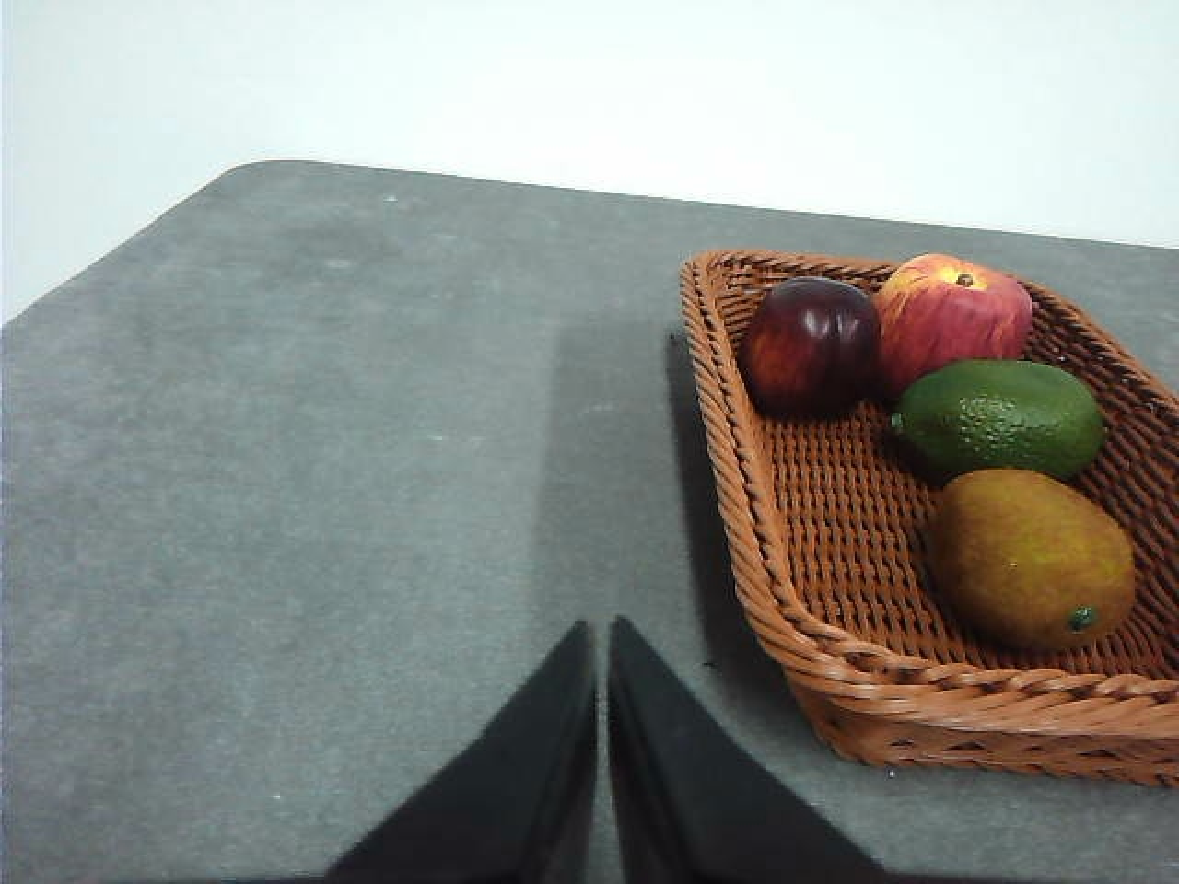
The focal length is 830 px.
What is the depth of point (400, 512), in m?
0.323
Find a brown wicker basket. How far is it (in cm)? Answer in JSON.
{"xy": [824, 511], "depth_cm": 33.6}
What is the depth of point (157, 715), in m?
0.238
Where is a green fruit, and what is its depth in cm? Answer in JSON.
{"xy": [977, 413], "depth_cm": 32.9}
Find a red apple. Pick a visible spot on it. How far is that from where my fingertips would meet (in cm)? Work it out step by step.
Where the fingertips would meet: pixel (609, 643), depth ≈ 12.3 cm
Red apple: pixel (947, 308), depth ≈ 36.8 cm
Forward = object depth - fingertip depth = 36.8 - 12.3 = 24.5 cm
Right of the fingertips ≈ 15.0 cm
Down from the fingertips ≈ -8.9 cm
Straight-line distance = sqrt(forward^2 + right^2 + down^2) = sqrt(24.5^2 + 15.0^2 + (-8.9)^2) = 30.1 cm
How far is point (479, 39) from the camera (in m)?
0.636
